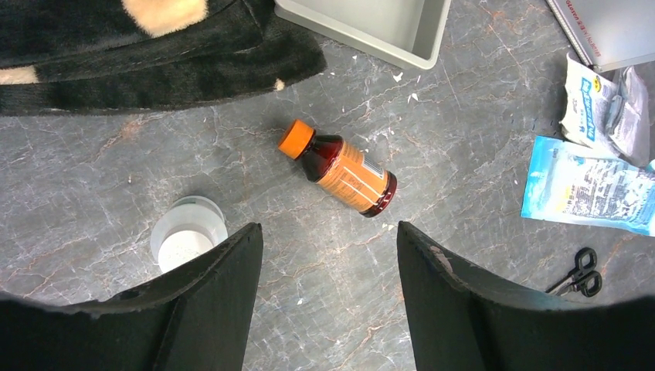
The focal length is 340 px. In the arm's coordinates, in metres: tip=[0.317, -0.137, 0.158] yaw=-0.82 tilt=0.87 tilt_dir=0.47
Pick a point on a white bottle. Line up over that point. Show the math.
White bottle: pixel (189, 231)
Spot straight below the gripper: (277, 199)
Offset right in the image: about -0.062 m
Offset up in the image: about -0.005 m
Image right, in the arm's axes = (cos(yaw), sin(yaw)) = (cos(-0.82), sin(-0.82)) = (0.682, -0.731)
Image up, in the arm's axes = (-sin(yaw), cos(yaw)) = (0.731, 0.682)
Move = offset right * image right + offset up * image up = -0.062 * (0.682, -0.731) + (-0.005) * (0.731, 0.682) = (-0.046, 0.042) m
Target = tip + move = (0.317, -0.137) + (-0.046, 0.042) = (0.271, -0.095) m
Length of the move = sqrt((-0.046)^2 + 0.042^2) = 0.062 m
Already lined up (within 0.02 m)? 0.062 >= 0.02, so no
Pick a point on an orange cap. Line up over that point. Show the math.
Orange cap: pixel (299, 134)
Spot straight below the gripper: (277, 199)
Offset right in the image: about 0.012 m
Offset up in the image: about 0.052 m
Image right, in the arm's axes = (cos(yaw), sin(yaw)) = (cos(-0.82), sin(-0.82)) = (0.682, -0.731)
Image up, in the arm's axes = (-sin(yaw), cos(yaw)) = (0.731, 0.682)
Move = offset right * image right + offset up * image up = 0.012 * (0.682, -0.731) + 0.052 * (0.731, 0.682) = (0.046, 0.027) m
Target = tip + move = (0.317, -0.137) + (0.046, 0.027) = (0.363, -0.110) m
Length of the move = sqrt(0.046^2 + 0.027^2) = 0.053 m
Already lined up (within 0.02 m)? 0.053 >= 0.02, so no
